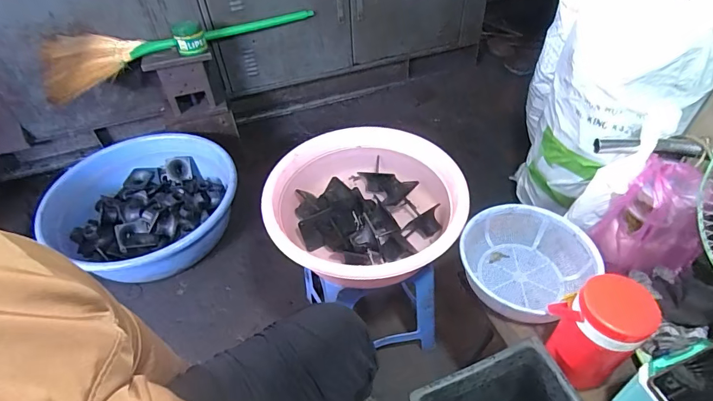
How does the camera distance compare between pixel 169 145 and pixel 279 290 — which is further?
pixel 169 145

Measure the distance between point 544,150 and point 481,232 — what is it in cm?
51.3

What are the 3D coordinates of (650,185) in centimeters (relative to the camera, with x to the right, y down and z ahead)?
(54.0, -2.8, 74.7)

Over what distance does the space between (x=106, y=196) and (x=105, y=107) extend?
1.339 ft

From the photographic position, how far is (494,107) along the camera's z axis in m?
1.945

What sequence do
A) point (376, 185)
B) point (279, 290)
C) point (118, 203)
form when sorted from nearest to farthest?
point (376, 185) → point (279, 290) → point (118, 203)

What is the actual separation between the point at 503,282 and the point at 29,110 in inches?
76.34

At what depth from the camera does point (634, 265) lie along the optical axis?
2.700ft

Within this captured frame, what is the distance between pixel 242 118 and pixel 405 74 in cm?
82.0

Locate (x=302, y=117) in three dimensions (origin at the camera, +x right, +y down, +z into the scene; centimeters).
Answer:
(-26.3, -40.6, 203.3)

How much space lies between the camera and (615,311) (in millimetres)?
597

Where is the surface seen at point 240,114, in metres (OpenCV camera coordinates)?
(-0.541, -0.399, 1.942)

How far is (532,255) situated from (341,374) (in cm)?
54.1

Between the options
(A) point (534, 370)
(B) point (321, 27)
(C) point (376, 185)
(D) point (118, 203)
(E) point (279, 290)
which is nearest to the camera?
(A) point (534, 370)

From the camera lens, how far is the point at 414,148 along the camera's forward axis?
3.209 ft

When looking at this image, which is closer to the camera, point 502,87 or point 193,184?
point 193,184

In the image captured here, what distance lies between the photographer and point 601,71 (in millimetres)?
989

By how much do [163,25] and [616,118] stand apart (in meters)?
1.600

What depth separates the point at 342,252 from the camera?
0.844m

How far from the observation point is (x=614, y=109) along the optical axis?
100.6 centimetres

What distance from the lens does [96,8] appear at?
152.9cm

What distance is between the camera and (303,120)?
204.2 centimetres

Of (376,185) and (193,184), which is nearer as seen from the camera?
(376,185)
